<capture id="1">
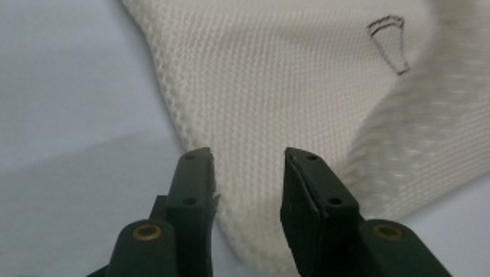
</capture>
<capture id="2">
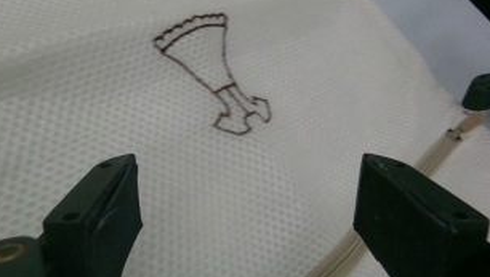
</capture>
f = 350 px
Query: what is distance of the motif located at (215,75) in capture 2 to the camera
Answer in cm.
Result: 21.1 centimetres
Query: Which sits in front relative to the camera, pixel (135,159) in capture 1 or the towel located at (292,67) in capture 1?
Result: pixel (135,159) in capture 1
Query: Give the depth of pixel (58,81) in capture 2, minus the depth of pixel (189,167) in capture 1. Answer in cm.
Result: 6.9 centimetres
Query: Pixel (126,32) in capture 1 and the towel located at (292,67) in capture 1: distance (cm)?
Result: 9.8 centimetres
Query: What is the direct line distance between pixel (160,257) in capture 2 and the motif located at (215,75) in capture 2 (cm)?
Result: 11.2 centimetres
